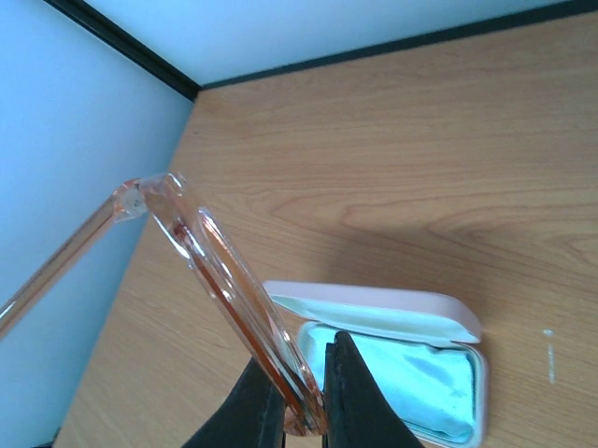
Of point <127, 366> and point <47, 374>, the lower depth value goes to point <127, 366>.
The range from the camera to point <139, 19> is 58.6cm.
As the crow flies, point <530, 31> to point <47, 374> is 85.0cm.
